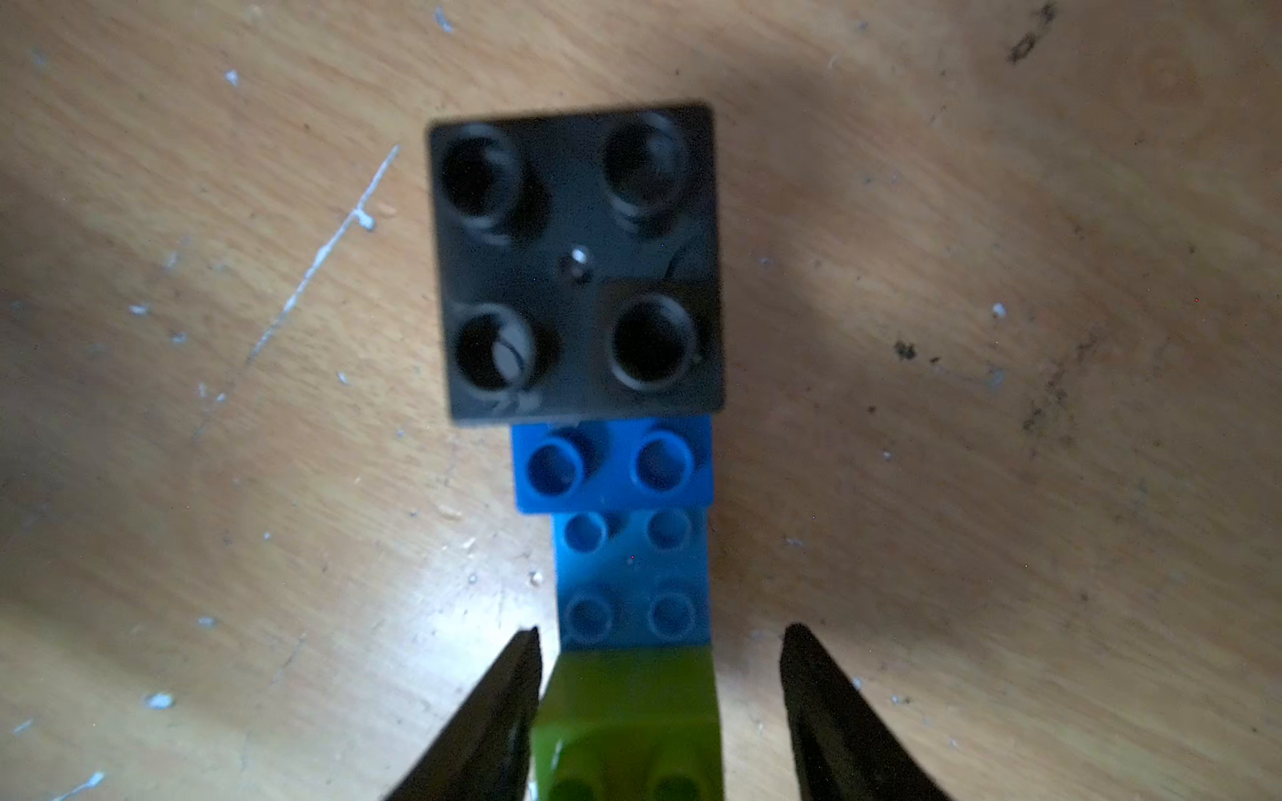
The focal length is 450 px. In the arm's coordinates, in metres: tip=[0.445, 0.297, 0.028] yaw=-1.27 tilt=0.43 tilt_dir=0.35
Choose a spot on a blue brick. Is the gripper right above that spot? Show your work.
Blue brick: pixel (629, 557)
Going straight down, the gripper lands at: (649, 653)
Error right in the picture ≈ -0.003 m
Error up in the picture ≈ 0.023 m
Picture right, in the arm's axes = (cos(yaw), sin(yaw)) = (cos(-1.27), sin(-1.27)) = (0.296, -0.955)
Picture up, in the arm's axes = (-sin(yaw), cos(yaw)) = (0.955, 0.296)
Move = error right * picture right + error up * picture up = -0.003 * (0.296, -0.955) + 0.023 * (0.955, 0.296) = (0.021, 0.010) m
Goal = tip + move = (0.445, 0.297) + (0.021, 0.010) = (0.466, 0.307) m
Length of the move = sqrt(0.021^2 + 0.010^2) = 0.023 m
Lined up (within 0.02 m)? 0.023 >= 0.02, so no
